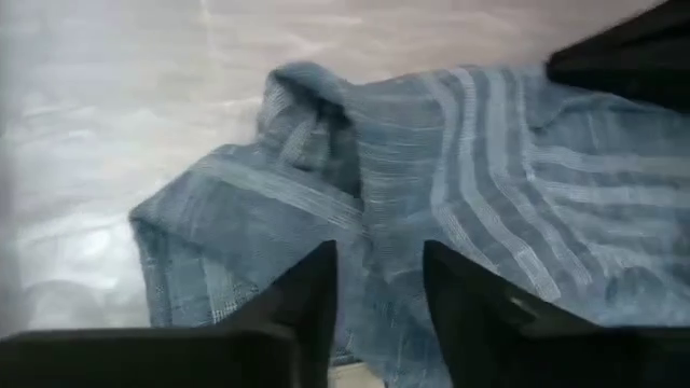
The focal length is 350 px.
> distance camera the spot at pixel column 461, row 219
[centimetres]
Approximately 15.6 centimetres.
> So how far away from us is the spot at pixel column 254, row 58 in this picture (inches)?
Approximately 5.8 inches.
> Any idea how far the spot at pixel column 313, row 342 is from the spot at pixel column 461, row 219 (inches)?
Approximately 4.1 inches.
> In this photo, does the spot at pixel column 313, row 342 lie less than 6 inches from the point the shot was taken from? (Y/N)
Y.
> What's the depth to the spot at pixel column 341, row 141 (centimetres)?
Approximately 15.0 centimetres.
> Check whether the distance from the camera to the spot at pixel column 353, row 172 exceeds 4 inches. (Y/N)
Y.
